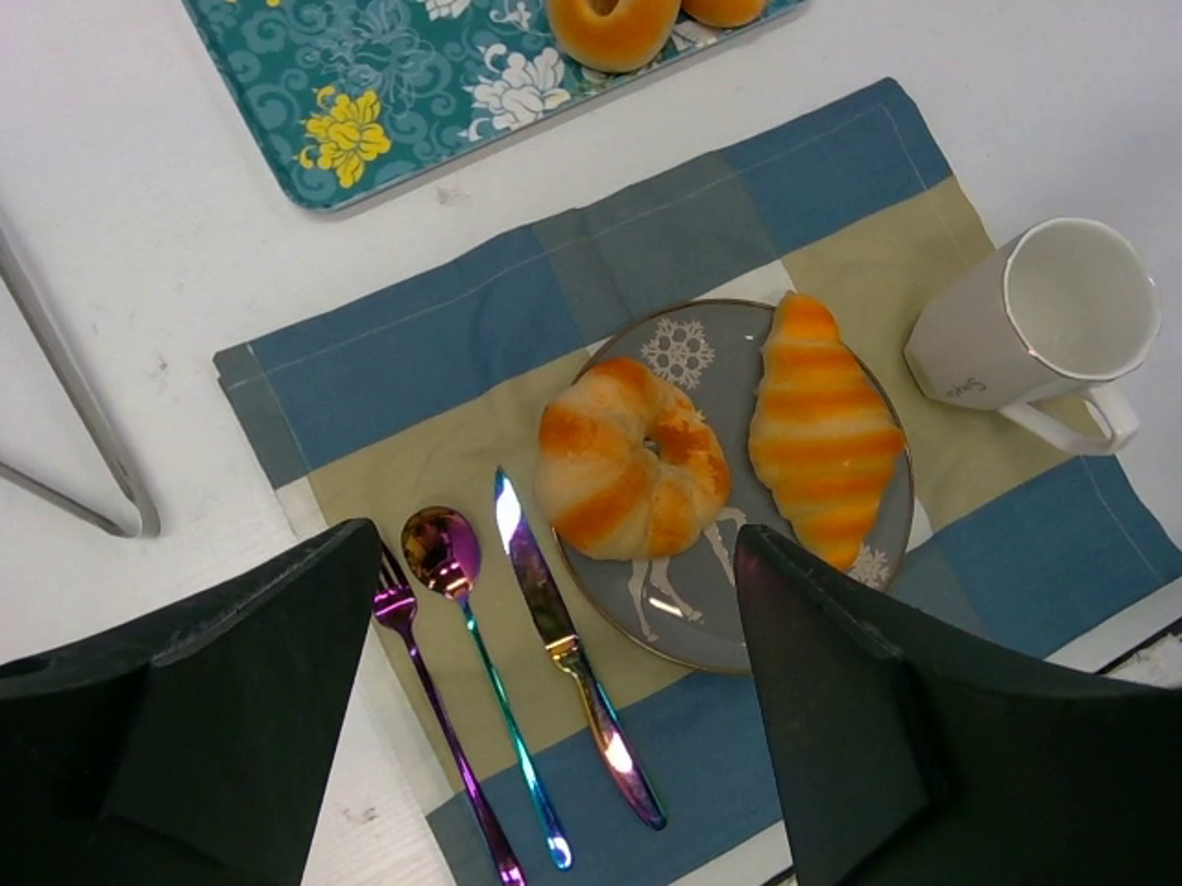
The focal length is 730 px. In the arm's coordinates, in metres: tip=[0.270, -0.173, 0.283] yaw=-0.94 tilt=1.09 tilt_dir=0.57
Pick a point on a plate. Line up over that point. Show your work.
Plate: at (675, 604)
Spot straight below the gripper: (520, 576)
Offset right in the image ≈ 0.086 m
Offset up in the image ≈ -0.015 m
Image right, in the arm's axes = (cos(yaw), sin(yaw)) = (cos(-0.94), sin(-0.94)) = (0.590, -0.808)
Image up, in the arm's axes = (-sin(yaw), cos(yaw)) = (0.808, 0.590)
Move = offset right * image right + offset up * image up = 0.086 * (0.590, -0.808) + (-0.015) * (0.808, 0.590) = (0.039, -0.078) m
Target = tip + move = (0.270, -0.173) + (0.039, -0.078) = (0.309, -0.251) m
Length of the move = sqrt(0.039^2 + (-0.078)^2) = 0.087 m
Lined up before moving (within 0.02 m)? 0.087 >= 0.02, so no
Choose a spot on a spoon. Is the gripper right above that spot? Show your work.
Spoon: at (440, 545)
Spot straight below the gripper: (520, 576)
Offset right in the image ≈ -0.042 m
Offset up in the image ≈ 0.015 m
Image right, in the arm's axes = (cos(yaw), sin(yaw)) = (cos(-0.94), sin(-0.94)) = (0.590, -0.808)
Image up, in the arm's axes = (-sin(yaw), cos(yaw)) = (0.808, 0.590)
Move = offset right * image right + offset up * image up = -0.042 * (0.590, -0.808) + 0.015 * (0.808, 0.590) = (-0.013, 0.043) m
Target = tip + move = (0.270, -0.173) + (-0.013, 0.043) = (0.257, -0.130) m
Length of the move = sqrt((-0.013)^2 + 0.043^2) = 0.045 m
Lined up (within 0.02 m)? 0.045 >= 0.02, so no
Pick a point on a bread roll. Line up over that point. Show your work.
Bread roll: at (826, 443)
Spot straight below the gripper: (520, 576)
Offset right in the image ≈ 0.156 m
Offset up in the image ≈ 0.067 m
Image right, in the arm's axes = (cos(yaw), sin(yaw)) = (cos(-0.94), sin(-0.94)) = (0.590, -0.808)
Image up, in the arm's axes = (-sin(yaw), cos(yaw)) = (0.808, 0.590)
Move = offset right * image right + offset up * image up = 0.156 * (0.590, -0.808) + 0.067 * (0.808, 0.590) = (0.146, -0.087) m
Target = tip + move = (0.270, -0.173) + (0.146, -0.087) = (0.416, -0.260) m
Length of the move = sqrt(0.146^2 + (-0.087)^2) = 0.170 m
Lined up before moving (within 0.02 m)? 0.170 >= 0.02, so no
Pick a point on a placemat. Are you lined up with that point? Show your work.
Placemat: at (843, 207)
Spot straight below the gripper: (520, 576)
Offset right in the image ≈ 0.199 m
Offset up in the image ≈ 0.232 m
Image right, in the arm's axes = (cos(yaw), sin(yaw)) = (cos(-0.94), sin(-0.94)) = (0.590, -0.808)
Image up, in the arm's axes = (-sin(yaw), cos(yaw)) = (0.808, 0.590)
Move = offset right * image right + offset up * image up = 0.199 * (0.590, -0.808) + 0.232 * (0.808, 0.590) = (0.305, -0.024) m
Target = tip + move = (0.270, -0.173) + (0.305, -0.024) = (0.575, -0.197) m
Length of the move = sqrt(0.305^2 + (-0.024)^2) = 0.306 m
Lined up (within 0.02 m)? 0.306 >= 0.02, so no
